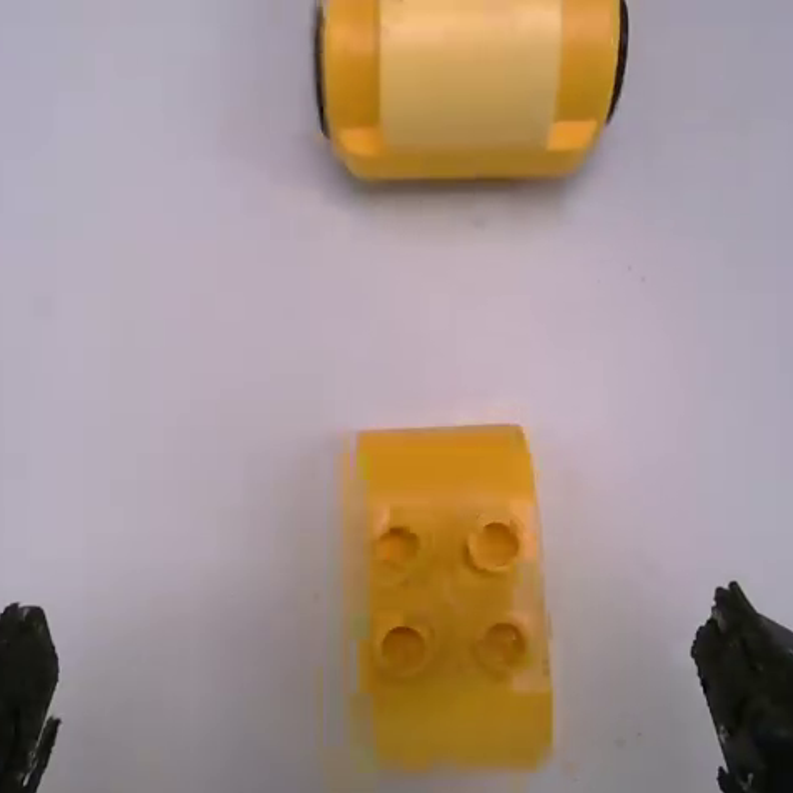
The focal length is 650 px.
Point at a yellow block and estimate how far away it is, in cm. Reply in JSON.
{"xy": [443, 590], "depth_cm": 10.7}
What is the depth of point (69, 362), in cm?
14.9
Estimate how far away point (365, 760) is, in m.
0.125
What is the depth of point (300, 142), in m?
0.156
